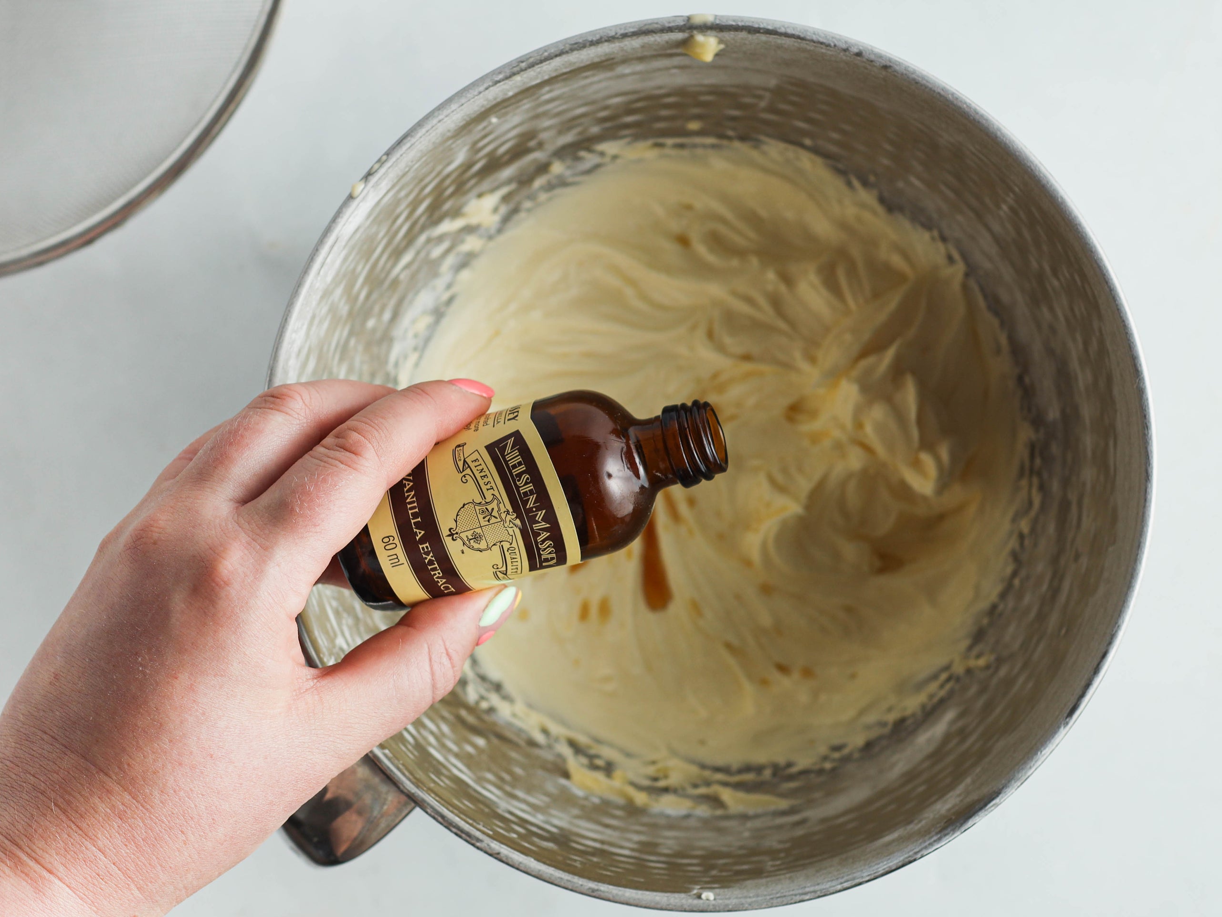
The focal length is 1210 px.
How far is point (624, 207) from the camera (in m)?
0.40
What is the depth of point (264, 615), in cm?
25.8
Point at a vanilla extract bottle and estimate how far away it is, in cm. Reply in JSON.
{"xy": [527, 494], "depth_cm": 27.2}
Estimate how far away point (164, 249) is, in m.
0.40
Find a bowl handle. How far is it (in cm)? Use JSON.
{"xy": [348, 815], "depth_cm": 34.1}
